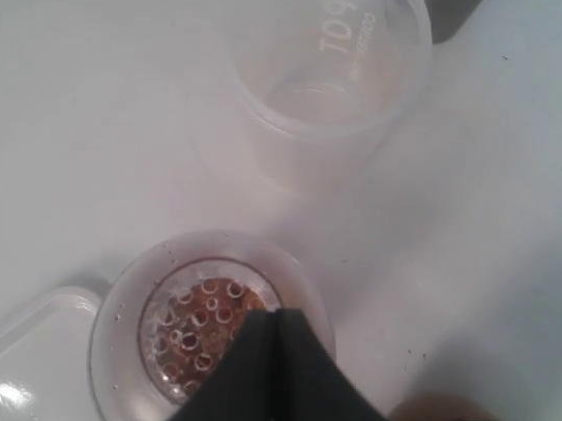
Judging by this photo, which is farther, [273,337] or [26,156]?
[26,156]

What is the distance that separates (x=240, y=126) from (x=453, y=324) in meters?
0.198

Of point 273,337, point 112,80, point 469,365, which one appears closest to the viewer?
point 273,337

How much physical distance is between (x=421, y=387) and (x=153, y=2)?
1.112 ft

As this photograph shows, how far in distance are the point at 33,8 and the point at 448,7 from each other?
309mm

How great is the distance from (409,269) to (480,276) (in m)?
0.046

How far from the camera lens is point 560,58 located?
379mm

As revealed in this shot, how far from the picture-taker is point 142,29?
389 millimetres

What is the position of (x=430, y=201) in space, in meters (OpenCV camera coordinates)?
(0.103, -0.006, 0.355)

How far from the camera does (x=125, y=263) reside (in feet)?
1.139

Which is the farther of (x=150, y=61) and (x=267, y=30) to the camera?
(x=150, y=61)

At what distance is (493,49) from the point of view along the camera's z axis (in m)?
0.382

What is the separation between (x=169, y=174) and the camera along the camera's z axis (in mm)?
361

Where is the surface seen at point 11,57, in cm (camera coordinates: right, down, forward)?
(-20.5, -11.7, 38.4)

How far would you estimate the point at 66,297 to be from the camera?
33.3 centimetres

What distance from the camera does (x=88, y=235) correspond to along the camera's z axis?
35.1 centimetres

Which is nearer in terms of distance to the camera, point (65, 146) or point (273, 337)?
point (273, 337)

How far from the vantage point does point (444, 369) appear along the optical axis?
13.02 inches

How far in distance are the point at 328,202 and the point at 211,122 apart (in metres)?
0.103

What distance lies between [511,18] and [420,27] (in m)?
0.187

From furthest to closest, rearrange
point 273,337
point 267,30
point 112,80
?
point 112,80
point 267,30
point 273,337

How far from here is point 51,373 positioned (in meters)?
0.330

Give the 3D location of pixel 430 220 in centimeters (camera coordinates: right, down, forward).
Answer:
(10.2, 0.7, 35.2)
